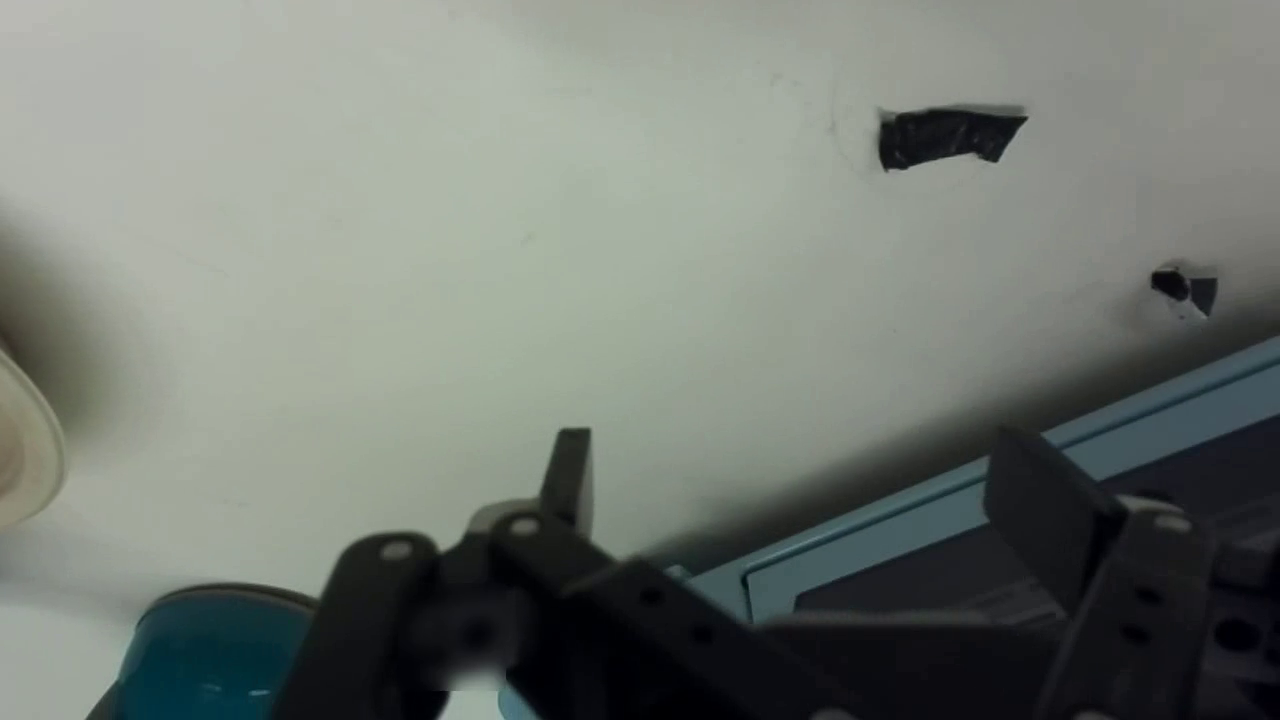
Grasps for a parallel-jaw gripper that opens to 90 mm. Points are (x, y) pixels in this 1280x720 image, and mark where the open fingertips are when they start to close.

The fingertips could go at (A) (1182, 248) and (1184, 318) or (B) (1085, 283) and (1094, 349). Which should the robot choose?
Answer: A

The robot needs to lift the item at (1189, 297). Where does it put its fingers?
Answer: [[1155, 324], [1202, 247]]

